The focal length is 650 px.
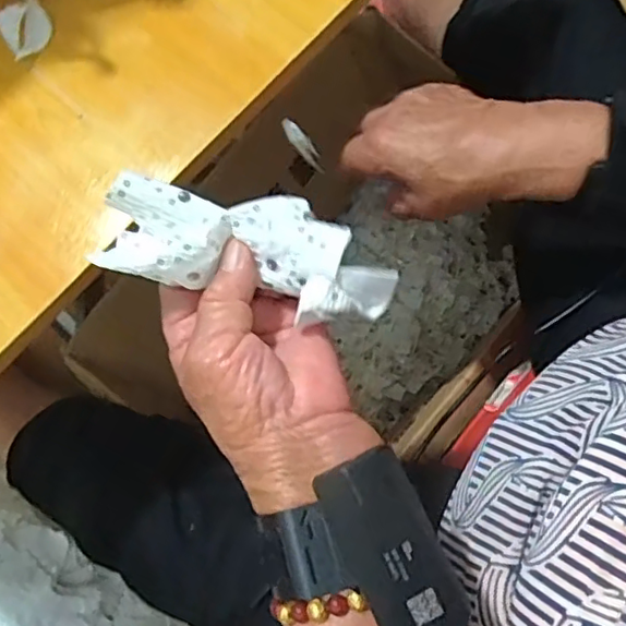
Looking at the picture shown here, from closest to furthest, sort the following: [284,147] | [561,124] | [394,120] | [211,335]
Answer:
[211,335] < [561,124] < [394,120] < [284,147]

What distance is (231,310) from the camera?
289 mm

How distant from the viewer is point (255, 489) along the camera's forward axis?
10.79 inches

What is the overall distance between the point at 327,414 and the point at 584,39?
37.7 centimetres

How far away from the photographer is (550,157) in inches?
13.19

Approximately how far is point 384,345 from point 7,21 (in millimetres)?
499

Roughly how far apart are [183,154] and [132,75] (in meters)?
0.052

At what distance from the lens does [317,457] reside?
27.3cm

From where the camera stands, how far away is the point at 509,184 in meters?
0.349

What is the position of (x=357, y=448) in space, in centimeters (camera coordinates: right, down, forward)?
(1.9, 5.9, 27.8)

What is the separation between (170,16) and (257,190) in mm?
336

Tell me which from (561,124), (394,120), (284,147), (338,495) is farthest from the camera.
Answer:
(284,147)

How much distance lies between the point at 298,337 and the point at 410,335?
0.441m

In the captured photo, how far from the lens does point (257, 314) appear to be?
0.327 metres

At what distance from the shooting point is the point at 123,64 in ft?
1.146

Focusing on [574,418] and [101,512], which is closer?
[574,418]

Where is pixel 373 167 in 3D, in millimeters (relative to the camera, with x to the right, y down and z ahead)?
(35, -85, 383)

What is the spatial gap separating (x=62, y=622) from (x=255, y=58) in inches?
19.85

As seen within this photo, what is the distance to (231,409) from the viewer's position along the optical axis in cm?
27.7

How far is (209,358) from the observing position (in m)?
0.280

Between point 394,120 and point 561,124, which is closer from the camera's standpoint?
point 561,124

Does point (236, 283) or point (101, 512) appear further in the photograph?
point (101, 512)

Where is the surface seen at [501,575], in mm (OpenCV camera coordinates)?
(87, 121, 297)
